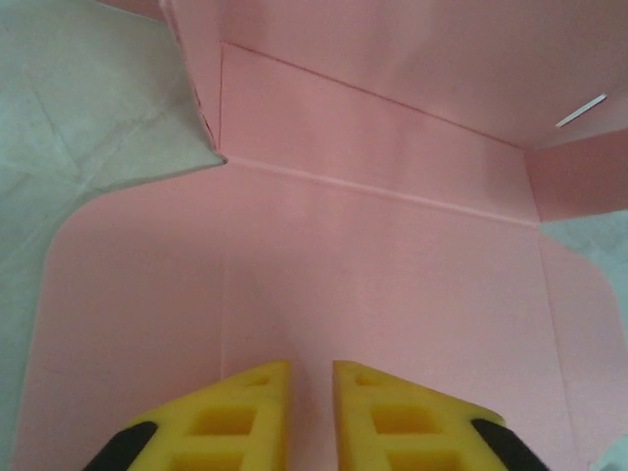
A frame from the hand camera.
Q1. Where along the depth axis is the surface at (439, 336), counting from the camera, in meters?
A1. 0.128 m

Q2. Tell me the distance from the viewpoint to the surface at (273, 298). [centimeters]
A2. 10.3 cm

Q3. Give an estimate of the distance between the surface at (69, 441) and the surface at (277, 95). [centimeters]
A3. 10.3 cm

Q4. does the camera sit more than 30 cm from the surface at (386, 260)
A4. no

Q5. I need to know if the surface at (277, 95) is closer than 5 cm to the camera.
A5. no

